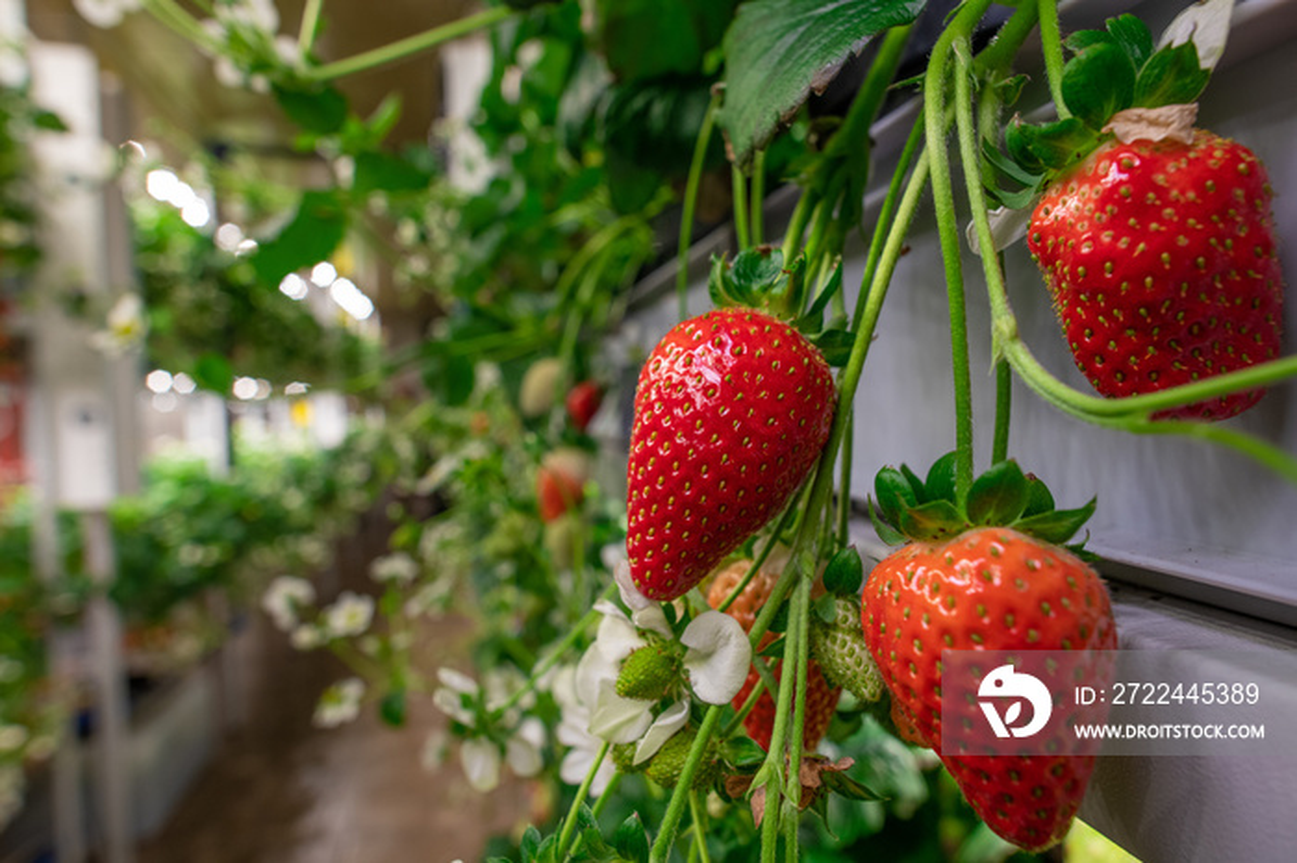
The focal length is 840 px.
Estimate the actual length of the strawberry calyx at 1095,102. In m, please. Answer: 0.037 metres
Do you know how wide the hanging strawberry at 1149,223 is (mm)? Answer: 34 millimetres
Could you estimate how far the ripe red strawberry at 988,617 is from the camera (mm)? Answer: 108 millimetres
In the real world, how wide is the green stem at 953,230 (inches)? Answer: 0.1 inches
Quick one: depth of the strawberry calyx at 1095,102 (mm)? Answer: 116 millimetres
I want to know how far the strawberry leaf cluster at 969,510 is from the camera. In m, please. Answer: 0.116 metres
